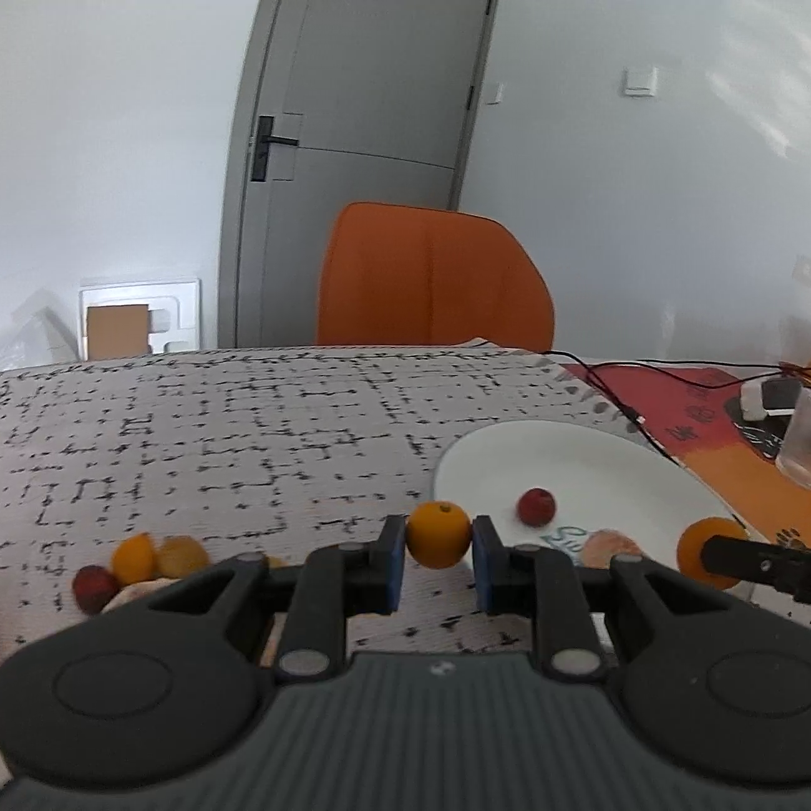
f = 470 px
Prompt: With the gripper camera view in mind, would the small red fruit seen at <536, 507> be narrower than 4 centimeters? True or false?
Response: true

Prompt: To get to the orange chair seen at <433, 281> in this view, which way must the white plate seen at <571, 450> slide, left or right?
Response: left

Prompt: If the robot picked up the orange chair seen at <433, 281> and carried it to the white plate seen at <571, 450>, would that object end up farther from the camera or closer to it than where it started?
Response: closer

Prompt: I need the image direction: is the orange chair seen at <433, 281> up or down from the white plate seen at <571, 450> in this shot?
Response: up

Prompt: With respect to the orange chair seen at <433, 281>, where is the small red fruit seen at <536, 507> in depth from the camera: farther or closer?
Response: closer

